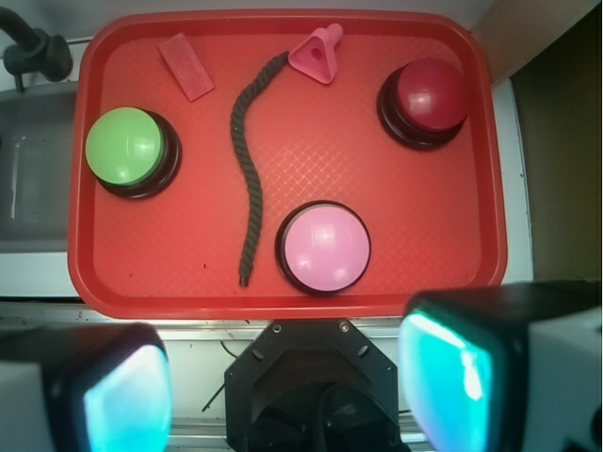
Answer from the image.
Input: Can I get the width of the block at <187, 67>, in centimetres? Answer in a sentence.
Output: Side to side, the width of the block at <187, 67> is about 3.0 centimetres.
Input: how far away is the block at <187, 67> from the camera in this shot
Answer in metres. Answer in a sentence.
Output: Looking through the camera, the block at <187, 67> is about 0.302 metres away.
